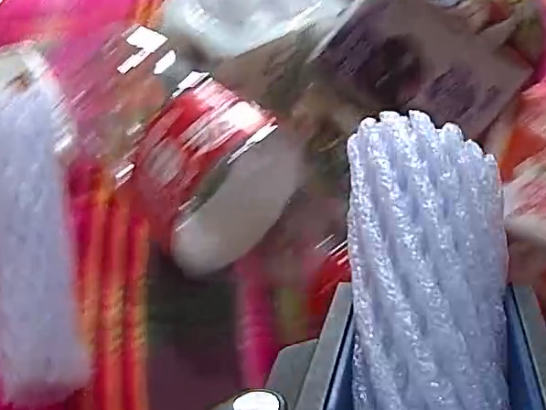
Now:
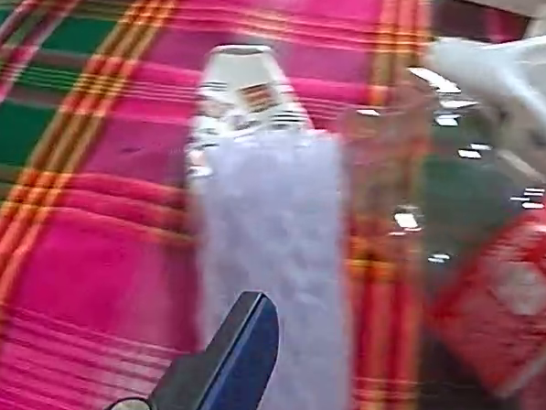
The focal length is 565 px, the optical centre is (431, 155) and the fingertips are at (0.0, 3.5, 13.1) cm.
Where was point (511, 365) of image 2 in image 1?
[167, 229]
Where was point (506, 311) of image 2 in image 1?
[156, 185]
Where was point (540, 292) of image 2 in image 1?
[176, 161]
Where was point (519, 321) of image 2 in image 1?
[165, 190]
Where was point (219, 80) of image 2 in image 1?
out of view
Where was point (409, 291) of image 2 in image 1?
[143, 206]
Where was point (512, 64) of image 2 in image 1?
[191, 2]
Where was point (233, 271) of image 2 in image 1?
out of view
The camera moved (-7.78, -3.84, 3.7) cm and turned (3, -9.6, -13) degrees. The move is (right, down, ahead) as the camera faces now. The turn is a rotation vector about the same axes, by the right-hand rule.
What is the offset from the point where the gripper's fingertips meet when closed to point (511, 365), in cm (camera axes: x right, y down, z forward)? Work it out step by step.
Same point in image 1: (167, 229)
Lens distortion: too large to triangulate
Estimated depth ≈ 13.7 cm
Right of the camera ≈ 2.1 cm
Down from the camera ≈ 5.4 cm
Offset = (right, down, depth) - fingertips = (2.1, 5.4, 13.7) - (0.0, 3.5, 13.1) = (2.1, 1.9, 0.6) cm
Would the fingertips close on that exact spot? no
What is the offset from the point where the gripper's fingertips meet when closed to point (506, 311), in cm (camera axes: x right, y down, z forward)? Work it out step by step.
Same point in image 1: (156, 185)
Lens distortion: too large to triangulate
Estimated depth ≈ 13.9 cm
Right of the camera ≈ 1.9 cm
Down from the camera ≈ 4.0 cm
Offset = (right, down, depth) - fingertips = (1.9, 4.0, 13.9) - (0.0, 3.5, 13.1) = (1.9, 0.5, 0.8) cm
Would the fingertips close on that exact spot? maybe
